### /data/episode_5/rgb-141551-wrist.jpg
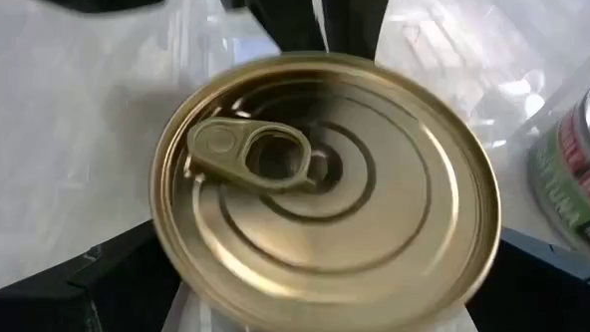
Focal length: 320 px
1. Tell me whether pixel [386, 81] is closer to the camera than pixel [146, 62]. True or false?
true
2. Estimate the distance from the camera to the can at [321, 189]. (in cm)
8.6
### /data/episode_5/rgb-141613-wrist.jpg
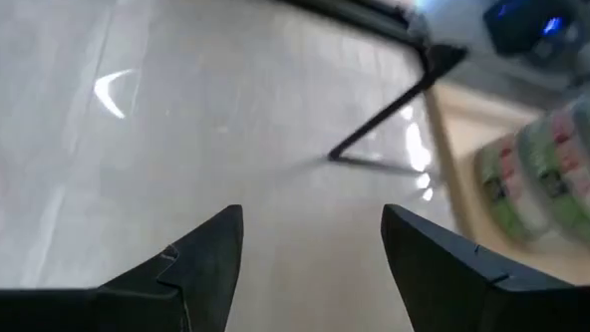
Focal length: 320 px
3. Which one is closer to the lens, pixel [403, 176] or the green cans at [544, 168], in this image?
green cans at [544, 168]
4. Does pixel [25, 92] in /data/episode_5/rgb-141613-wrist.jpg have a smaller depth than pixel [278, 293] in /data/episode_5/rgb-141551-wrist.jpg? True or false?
false
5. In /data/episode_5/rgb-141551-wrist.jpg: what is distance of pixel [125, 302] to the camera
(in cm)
6.7
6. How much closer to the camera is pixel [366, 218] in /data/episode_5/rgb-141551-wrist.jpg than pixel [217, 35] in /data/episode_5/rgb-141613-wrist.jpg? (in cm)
28.4
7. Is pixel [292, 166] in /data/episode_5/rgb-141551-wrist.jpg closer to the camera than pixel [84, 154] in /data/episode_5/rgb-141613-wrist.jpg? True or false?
true
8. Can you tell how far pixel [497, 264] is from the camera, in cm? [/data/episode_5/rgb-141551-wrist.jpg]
7.9
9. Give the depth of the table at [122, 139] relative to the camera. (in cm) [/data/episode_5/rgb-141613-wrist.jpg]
27.3
